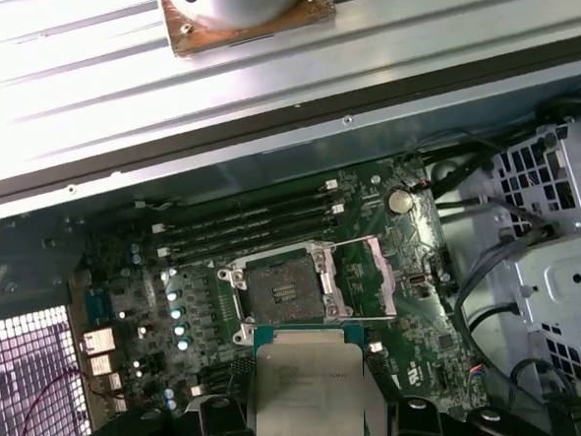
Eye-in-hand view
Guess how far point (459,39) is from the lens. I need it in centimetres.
36.3cm

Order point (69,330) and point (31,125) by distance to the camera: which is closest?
point (69,330)

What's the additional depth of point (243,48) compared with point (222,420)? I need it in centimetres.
26.6cm

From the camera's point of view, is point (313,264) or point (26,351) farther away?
point (313,264)

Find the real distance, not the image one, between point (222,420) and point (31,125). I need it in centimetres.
37.2cm

